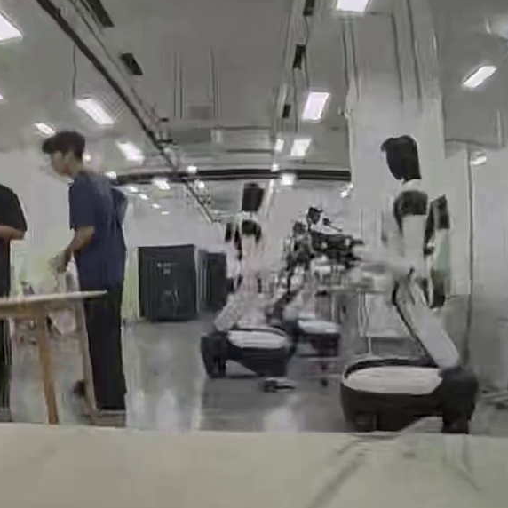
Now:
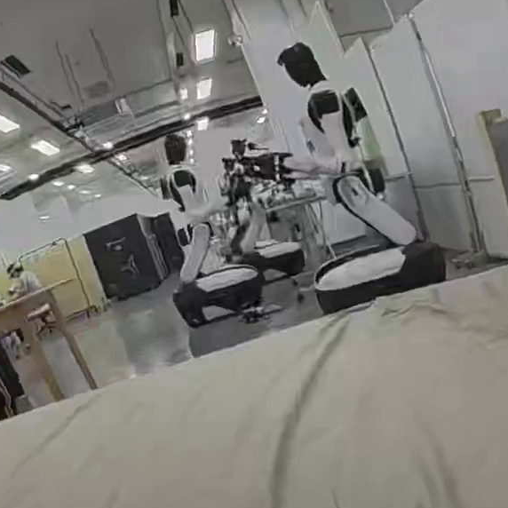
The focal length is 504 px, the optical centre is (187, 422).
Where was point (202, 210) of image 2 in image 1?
[258, 265]
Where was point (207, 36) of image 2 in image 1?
[320, 98]
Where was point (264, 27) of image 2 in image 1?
[377, 106]
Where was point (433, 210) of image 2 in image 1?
[481, 337]
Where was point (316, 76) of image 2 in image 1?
[412, 173]
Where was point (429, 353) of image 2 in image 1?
out of view
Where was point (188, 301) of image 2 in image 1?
[215, 349]
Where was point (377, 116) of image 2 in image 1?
[458, 230]
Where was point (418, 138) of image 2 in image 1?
[490, 263]
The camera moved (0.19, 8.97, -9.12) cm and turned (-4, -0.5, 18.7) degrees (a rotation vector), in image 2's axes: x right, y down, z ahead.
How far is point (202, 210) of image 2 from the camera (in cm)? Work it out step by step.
Same point in image 1: (258, 265)
Lens distortion: too large to triangulate
Estimated depth ≈ 370.2 cm
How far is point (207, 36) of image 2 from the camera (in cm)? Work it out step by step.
Same point in image 1: (320, 98)
Lens distortion: too large to triangulate
Estimated depth ≈ 569.5 cm
